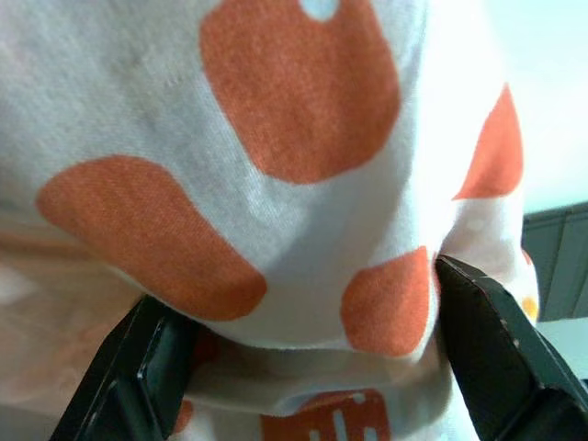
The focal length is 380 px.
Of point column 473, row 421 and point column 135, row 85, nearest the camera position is point column 135, row 85.
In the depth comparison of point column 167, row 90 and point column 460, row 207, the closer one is point column 167, row 90.
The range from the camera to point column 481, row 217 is 9.9 cm.
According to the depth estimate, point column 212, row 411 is 9.2 cm from the camera.
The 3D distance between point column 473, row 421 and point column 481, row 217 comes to 5.0 cm.
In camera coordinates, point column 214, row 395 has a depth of 9.3 cm.
